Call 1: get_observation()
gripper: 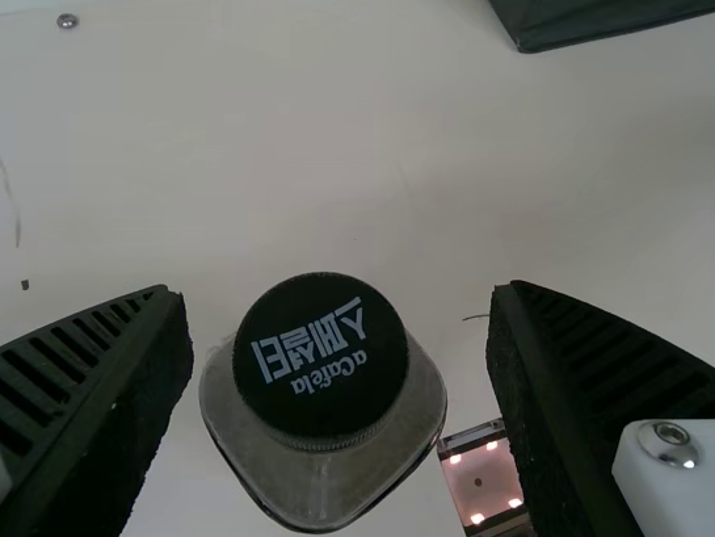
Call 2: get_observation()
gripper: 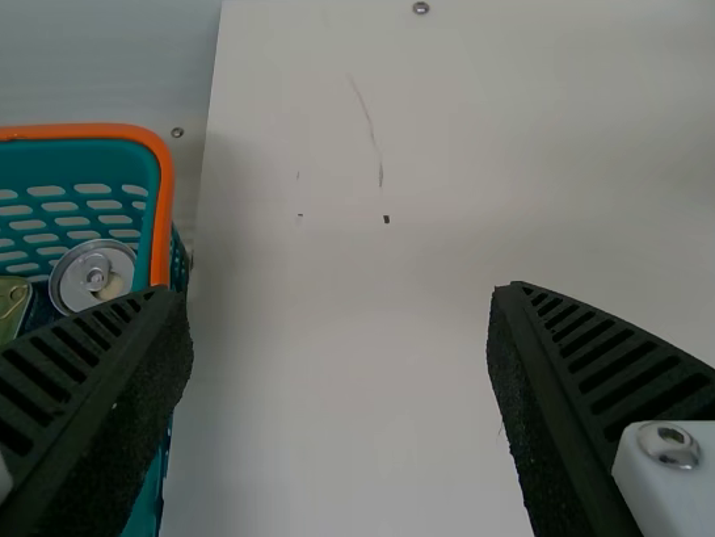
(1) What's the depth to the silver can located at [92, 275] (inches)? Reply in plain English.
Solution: Depth: 12.5 in.
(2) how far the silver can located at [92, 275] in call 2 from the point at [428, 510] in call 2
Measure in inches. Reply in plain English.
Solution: Roughly 9.4 in in a straight line.
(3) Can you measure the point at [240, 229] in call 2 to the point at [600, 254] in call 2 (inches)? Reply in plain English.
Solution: The distance is about 9.4 in.
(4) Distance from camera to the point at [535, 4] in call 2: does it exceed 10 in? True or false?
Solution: True.
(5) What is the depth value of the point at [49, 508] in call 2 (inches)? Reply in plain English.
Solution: The depth is 2.6 in.
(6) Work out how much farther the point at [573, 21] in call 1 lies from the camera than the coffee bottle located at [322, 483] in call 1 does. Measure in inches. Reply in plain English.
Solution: Just about 9.8 in.
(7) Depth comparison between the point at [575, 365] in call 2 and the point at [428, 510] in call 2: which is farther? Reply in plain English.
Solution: The point at [428, 510] in call 2 is further away.
